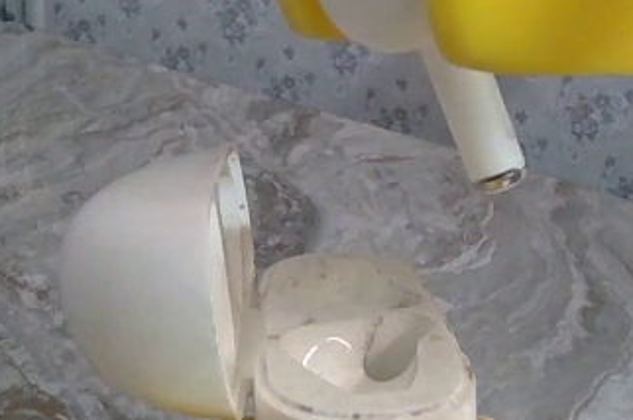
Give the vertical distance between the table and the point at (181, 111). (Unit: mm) 0 millimetres
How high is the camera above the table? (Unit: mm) 274 millimetres
